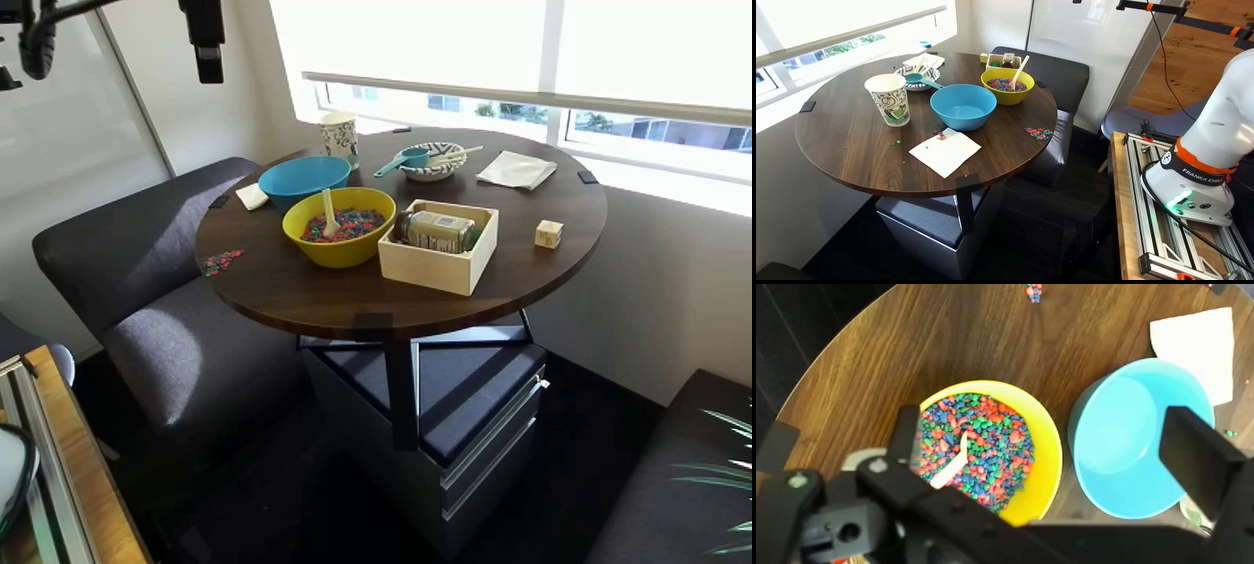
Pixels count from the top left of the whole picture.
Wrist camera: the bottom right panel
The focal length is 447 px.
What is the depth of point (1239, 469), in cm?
12.1
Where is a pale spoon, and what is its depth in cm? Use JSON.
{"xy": [951, 467], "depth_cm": 41.4}
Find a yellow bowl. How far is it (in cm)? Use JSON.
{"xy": [1043, 469], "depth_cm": 45.6}
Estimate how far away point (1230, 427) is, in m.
0.584
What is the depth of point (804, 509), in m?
0.098
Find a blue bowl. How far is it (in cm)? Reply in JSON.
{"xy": [1124, 440], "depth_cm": 53.4}
